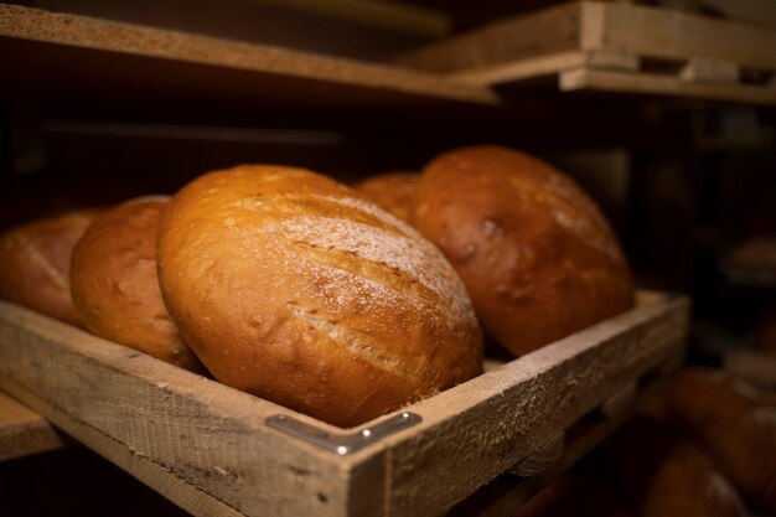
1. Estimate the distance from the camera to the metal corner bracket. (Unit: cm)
56.7
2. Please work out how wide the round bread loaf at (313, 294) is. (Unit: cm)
17.2
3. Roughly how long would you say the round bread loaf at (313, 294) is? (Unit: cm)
27.2
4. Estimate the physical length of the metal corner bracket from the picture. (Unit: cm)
10.0
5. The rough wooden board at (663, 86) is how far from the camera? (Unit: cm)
99.8
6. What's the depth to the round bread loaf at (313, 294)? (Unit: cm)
67.5
